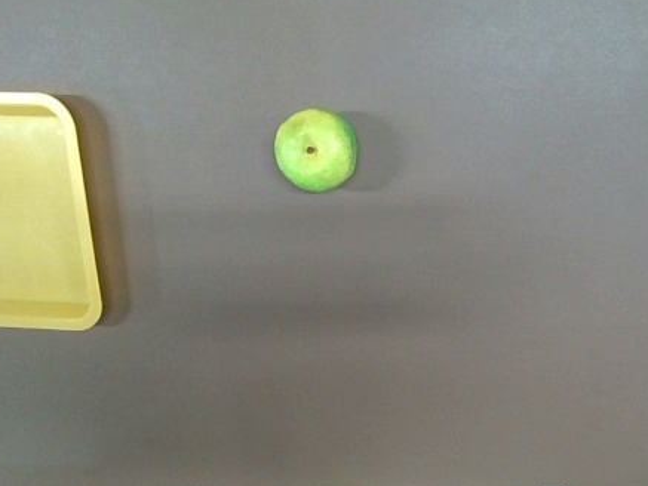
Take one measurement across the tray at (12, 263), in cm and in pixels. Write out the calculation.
Real size ≈ 26.5 cm
Edges: (15, 94), (15, 326)
Size in pixels = 326 − 94 = 232 px
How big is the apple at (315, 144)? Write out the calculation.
Real size ≈ 7.7 cm
Edges: (315, 108), (315, 191)
Size in pixels = 191 − 108 = 83 px
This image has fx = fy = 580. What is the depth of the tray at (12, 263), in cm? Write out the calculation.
Distance = focal length × real size / size in pixels = 580 × 26.5 / 232 = 66.2 cm
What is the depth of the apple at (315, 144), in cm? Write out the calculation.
Distance = focal length × real size / size in pixels = 580 × 7.7 / 83 = 53.8 cm
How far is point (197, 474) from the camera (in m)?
0.75
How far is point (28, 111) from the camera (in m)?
0.61
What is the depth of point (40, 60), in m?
0.60
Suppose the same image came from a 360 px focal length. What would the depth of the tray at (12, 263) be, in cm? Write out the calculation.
Distance = focal length × real size / size in pixels = 360 × 26.5 / 232 = 41.1 cm
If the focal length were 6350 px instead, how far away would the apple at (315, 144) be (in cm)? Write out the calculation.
Distance = focal length × real size / size in pixels = 6350 × 7.7 / 83 = 589.1 cm
